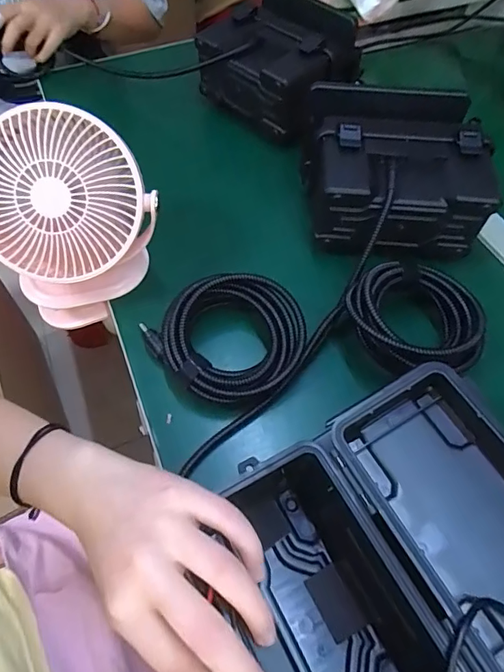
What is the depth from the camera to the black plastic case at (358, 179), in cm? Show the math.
Edges: (301, 173), (495, 173)
Actual size parallel to the image plane: about 20.3 cm
Size in the image = 495 - 301 = 194 px
Focal length: about 460 px
Depth = focal length * actual size / size in the image = 460 * 20.3 / 194 = 48.1 cm
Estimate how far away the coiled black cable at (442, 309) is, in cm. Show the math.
Edges: (348, 316), (485, 316)
Actual size parallel to the image plane: about 12.2 cm
Size in the image = 485 - 348 = 137 px
Depth = focal length * actual size / size in the image = 460 * 12.2 / 137 = 41.0 cm
